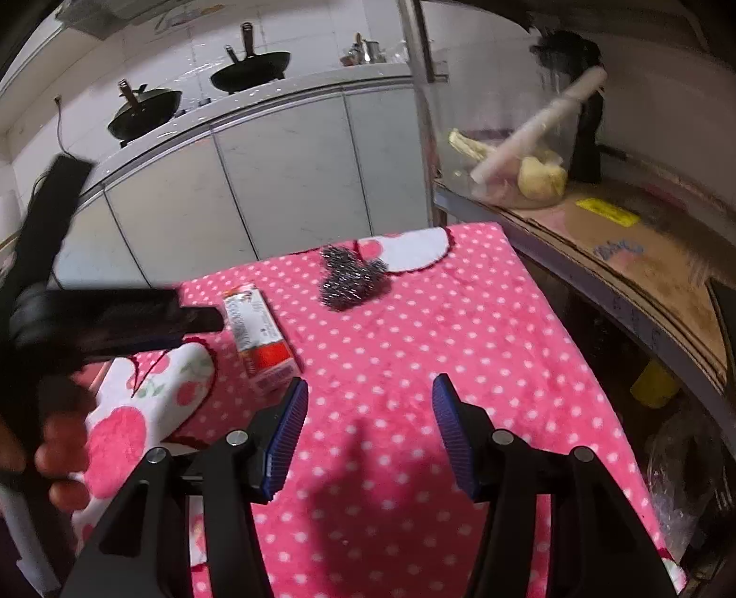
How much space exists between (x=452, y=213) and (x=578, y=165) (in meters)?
0.267

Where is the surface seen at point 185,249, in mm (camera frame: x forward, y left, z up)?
(778, 573, 159)

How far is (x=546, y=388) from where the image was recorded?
171 mm

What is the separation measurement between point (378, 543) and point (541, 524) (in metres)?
0.092

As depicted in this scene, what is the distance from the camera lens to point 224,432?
189 millimetres

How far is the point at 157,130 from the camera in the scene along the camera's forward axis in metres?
0.543

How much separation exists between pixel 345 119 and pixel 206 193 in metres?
0.467

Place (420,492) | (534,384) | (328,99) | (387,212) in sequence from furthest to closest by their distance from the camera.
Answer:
(387,212) → (328,99) → (534,384) → (420,492)

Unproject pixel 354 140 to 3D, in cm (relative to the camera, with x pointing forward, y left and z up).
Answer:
(80.2, 4.3, 48.9)

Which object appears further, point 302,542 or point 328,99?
point 328,99

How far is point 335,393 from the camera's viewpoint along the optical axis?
0.679 ft

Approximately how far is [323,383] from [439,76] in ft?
3.328

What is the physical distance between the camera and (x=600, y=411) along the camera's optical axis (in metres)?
0.136

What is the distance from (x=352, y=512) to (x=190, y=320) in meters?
0.148

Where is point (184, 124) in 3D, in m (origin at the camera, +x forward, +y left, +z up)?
(0.575, 0.506, 0.484)

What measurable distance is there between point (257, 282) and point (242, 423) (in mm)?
186

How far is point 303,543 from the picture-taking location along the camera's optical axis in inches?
4.72

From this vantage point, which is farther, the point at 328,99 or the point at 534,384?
the point at 328,99

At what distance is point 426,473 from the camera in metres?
0.148

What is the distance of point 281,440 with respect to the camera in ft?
0.260

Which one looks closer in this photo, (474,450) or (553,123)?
(474,450)

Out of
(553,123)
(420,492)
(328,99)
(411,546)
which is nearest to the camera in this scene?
(411,546)

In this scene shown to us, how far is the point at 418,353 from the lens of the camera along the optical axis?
0.733 feet
